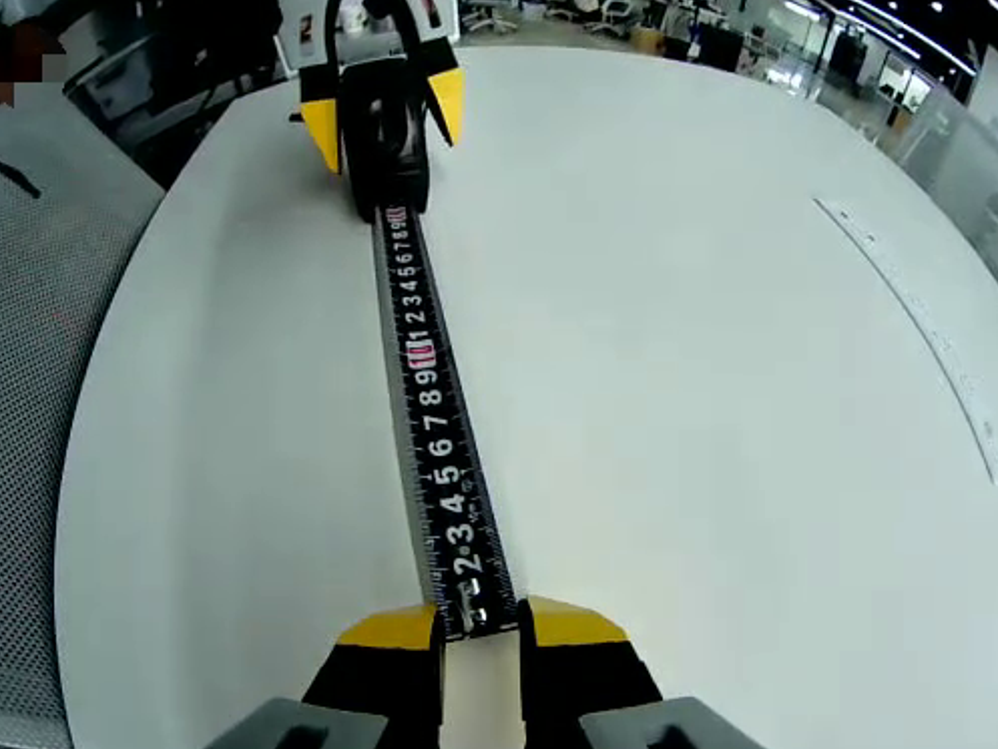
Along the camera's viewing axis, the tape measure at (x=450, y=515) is 0.130 metres out.
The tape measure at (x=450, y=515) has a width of 0.026 metres.
